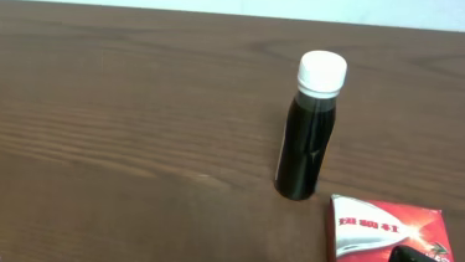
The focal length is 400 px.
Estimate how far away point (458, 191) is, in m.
0.321
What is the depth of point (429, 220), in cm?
26.0
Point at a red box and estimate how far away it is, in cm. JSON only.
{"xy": [372, 225], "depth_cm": 25.7}
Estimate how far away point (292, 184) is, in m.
0.310
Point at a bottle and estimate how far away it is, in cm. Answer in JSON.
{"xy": [323, 65], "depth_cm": 25.3}
